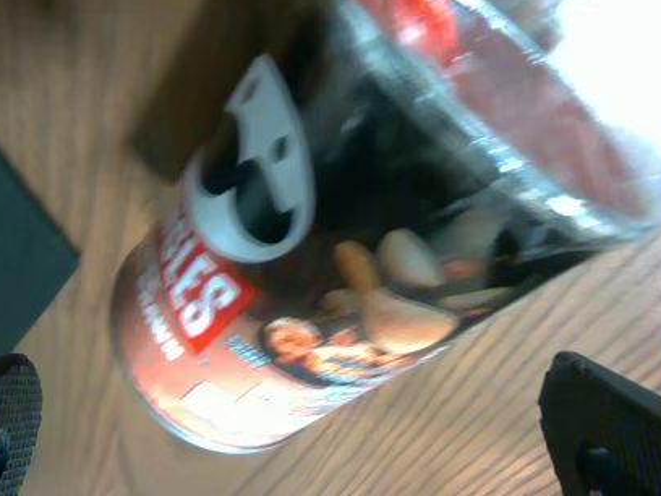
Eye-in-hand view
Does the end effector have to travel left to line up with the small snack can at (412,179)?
No.
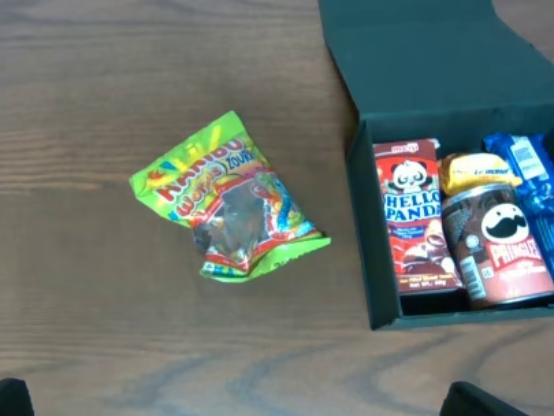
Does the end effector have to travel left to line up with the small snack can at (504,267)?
No.
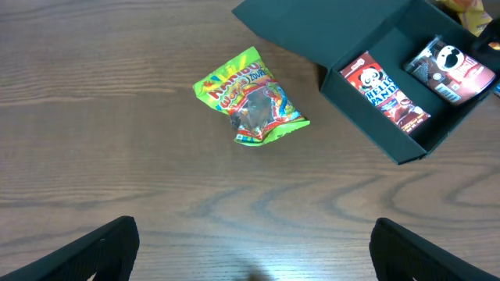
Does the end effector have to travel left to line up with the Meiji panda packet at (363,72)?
No.
